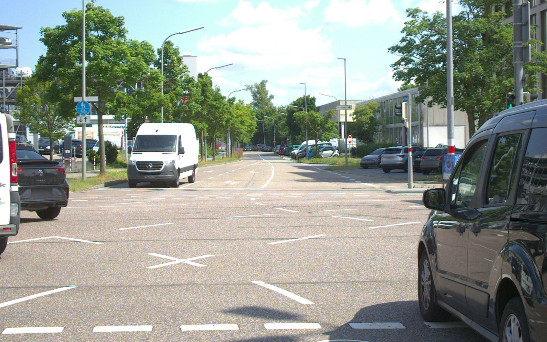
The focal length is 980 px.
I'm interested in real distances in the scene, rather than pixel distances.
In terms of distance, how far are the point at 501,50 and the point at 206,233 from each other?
34.6 metres

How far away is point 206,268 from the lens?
11.9 metres

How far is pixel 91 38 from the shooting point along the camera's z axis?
40.8 metres

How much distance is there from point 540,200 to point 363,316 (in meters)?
3.38

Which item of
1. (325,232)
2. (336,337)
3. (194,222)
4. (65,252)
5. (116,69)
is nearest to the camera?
(336,337)

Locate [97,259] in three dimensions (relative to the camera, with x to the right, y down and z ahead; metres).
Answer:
(-2.30, 1.20, 12.86)

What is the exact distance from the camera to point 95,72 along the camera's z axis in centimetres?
4324

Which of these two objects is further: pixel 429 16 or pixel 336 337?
pixel 429 16

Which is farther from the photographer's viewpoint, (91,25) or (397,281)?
(91,25)

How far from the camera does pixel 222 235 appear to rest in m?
15.8

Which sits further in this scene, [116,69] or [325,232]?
[116,69]

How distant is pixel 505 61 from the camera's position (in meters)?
43.2

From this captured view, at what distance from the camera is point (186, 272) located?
11.7 meters

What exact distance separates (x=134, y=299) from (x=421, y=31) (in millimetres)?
36671

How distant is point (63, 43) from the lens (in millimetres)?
43493

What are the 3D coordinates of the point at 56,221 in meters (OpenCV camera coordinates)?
(-4.03, 1.01, 18.30)

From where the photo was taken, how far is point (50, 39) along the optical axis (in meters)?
44.5

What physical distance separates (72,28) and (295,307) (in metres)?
36.7

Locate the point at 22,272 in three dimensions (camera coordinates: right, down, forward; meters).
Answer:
(-2.93, 1.23, 11.48)

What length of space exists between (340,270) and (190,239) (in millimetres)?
4125

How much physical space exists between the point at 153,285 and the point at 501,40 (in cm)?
3967

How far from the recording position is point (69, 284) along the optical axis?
1060 centimetres

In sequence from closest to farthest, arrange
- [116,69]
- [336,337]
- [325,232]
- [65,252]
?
[336,337] → [65,252] → [325,232] → [116,69]
